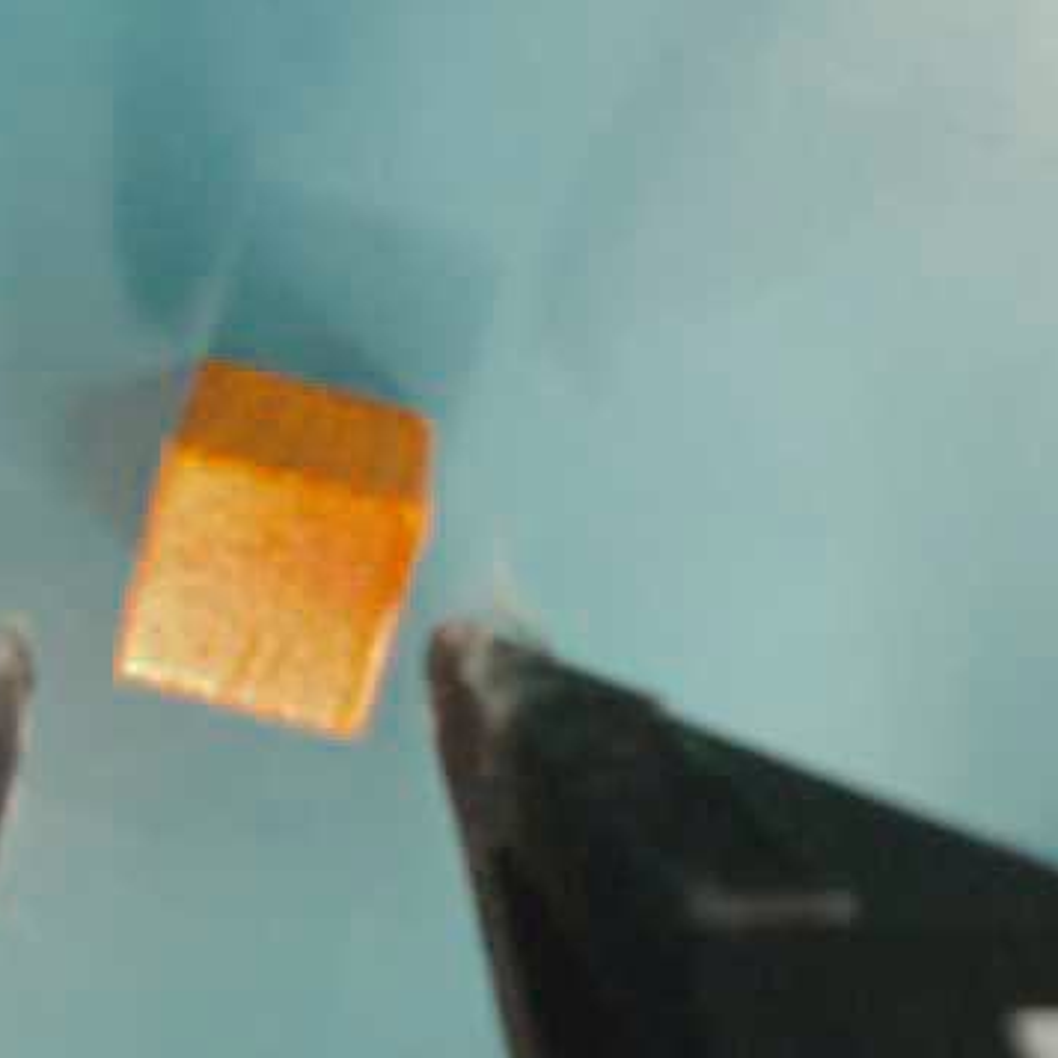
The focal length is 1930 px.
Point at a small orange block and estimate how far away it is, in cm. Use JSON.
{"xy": [274, 548], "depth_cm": 18.0}
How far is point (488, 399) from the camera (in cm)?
19.6
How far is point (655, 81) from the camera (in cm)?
18.1
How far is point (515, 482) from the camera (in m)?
0.20
